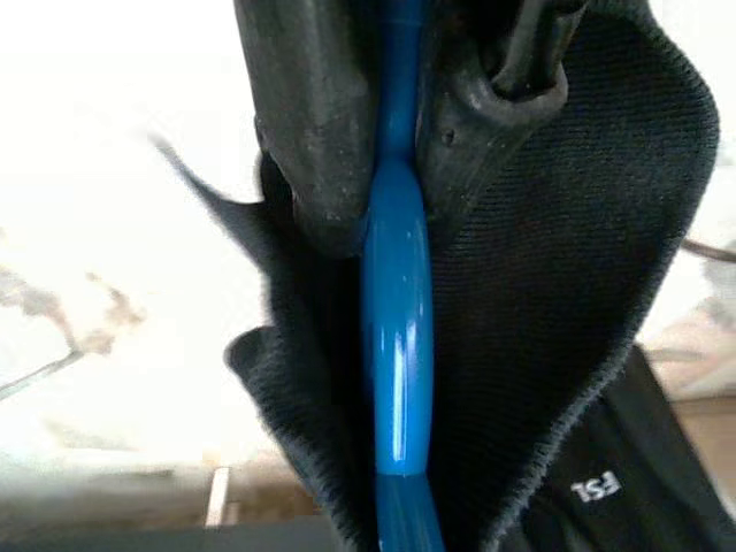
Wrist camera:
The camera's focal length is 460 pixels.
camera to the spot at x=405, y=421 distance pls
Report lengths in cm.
approximately 7 centimeters
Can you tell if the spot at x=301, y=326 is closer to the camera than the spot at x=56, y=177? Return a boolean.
true
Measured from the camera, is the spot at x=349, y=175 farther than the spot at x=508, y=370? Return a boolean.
false
